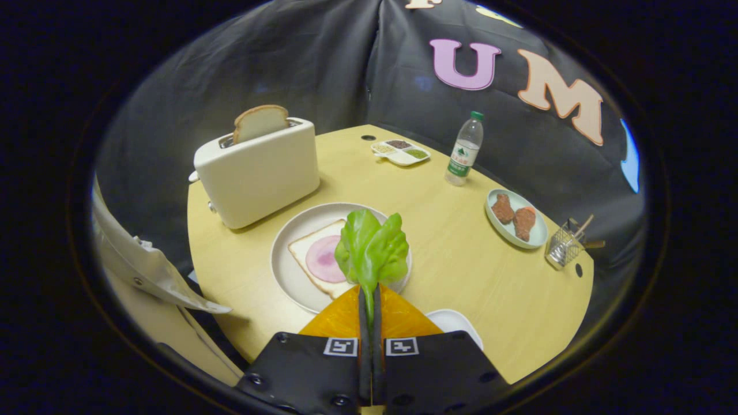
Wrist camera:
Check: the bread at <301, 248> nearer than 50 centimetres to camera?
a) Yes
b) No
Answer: a
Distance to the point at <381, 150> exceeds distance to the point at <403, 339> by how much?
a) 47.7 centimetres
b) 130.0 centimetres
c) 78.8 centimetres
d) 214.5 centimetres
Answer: a
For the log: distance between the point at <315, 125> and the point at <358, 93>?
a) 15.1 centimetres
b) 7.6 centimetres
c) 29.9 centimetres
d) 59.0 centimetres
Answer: c
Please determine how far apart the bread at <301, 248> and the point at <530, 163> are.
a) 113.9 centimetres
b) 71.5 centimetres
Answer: b
